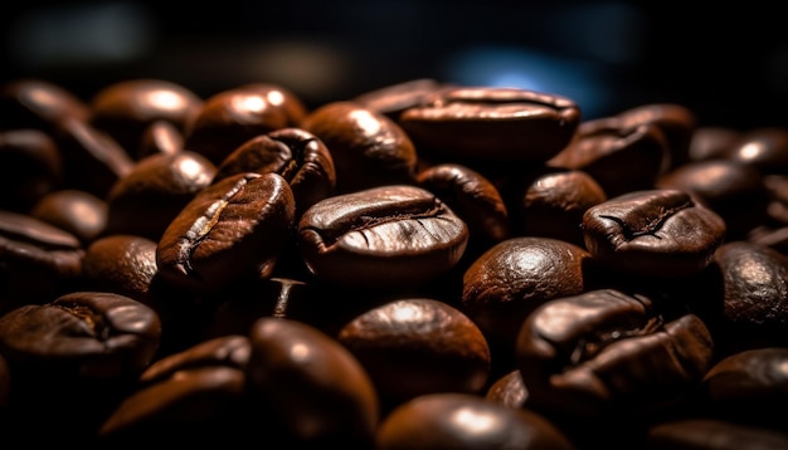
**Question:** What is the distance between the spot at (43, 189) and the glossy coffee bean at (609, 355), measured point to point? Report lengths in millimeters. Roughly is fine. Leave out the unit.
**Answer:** 49

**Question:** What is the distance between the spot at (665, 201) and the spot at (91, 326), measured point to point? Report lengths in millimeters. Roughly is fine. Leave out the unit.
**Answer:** 38

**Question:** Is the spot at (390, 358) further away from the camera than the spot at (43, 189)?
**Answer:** No.

